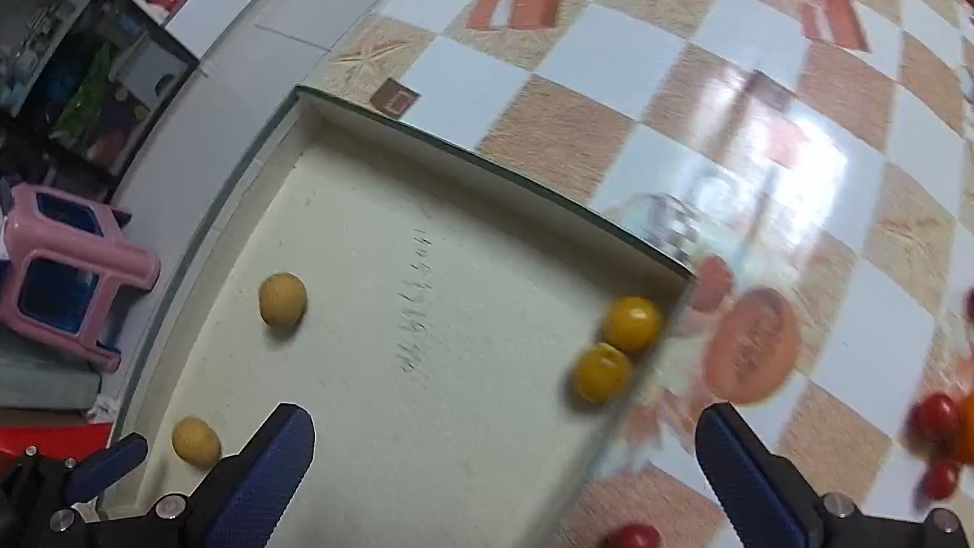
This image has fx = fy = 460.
(1) hey, in this photo is the tan round fruit @ (282, 296) on the left or right side of the yellow cherry tomato @ (603, 369)?
Solution: left
(2) Is the 0.04 metres opening of the gripper wide enough for the yellow cherry tomato @ (603, 369)?
Solution: yes
